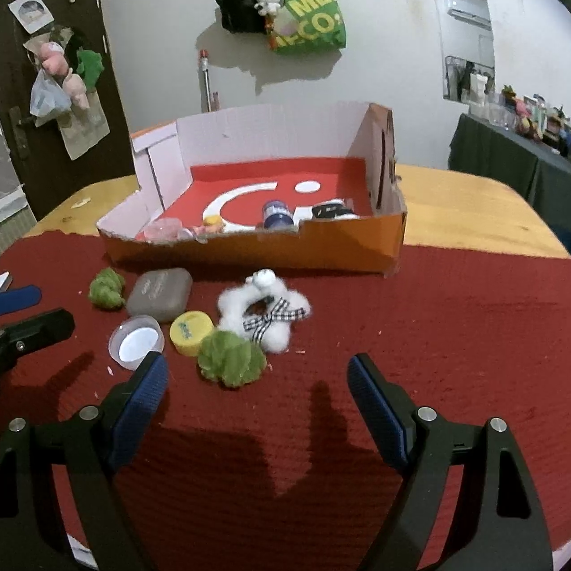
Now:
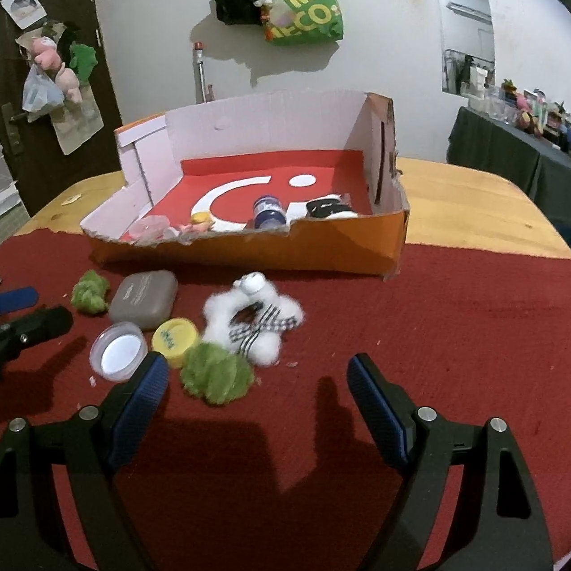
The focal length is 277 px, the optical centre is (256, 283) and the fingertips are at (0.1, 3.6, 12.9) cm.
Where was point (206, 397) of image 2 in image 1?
[223, 380]
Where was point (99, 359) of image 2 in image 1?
[117, 350]
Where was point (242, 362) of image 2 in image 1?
[256, 348]
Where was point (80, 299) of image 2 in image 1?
[98, 294]
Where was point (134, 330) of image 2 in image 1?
[151, 323]
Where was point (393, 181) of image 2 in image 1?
[392, 187]
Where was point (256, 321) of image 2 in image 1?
[267, 312]
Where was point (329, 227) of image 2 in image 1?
[334, 227]
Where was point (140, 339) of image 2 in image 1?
[157, 330]
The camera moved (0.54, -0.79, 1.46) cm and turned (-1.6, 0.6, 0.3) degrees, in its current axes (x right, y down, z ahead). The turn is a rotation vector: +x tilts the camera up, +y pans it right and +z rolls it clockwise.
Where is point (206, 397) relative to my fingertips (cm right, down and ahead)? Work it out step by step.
Same point in image 1: (223, 380)
Lens distortion: too large to triangulate
Depth by eye: about 12.7 cm
Right of the camera: about -2.5 cm
Down from the camera: about 5.7 cm
From the fingertips = (right, down, depth) - fingertips = (-2.5, 5.7, 12.7) - (0.1, 3.6, 12.9) = (-2.6, 2.1, -0.2) cm
If I closed now, would that point be between the fingertips? no
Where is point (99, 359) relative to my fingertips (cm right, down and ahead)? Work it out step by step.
Same point in image 1: (117, 350)
Lens distortion: too large to triangulate
Depth by eye: about 15.3 cm
Right of the camera: about -10.2 cm
Down from the camera: about 5.0 cm
From the fingertips = (right, down, depth) - fingertips = (-10.2, 5.0, 15.3) - (0.1, 3.6, 12.9) = (-10.3, 1.4, 2.4) cm
If I closed now, would that point be between the fingertips? no
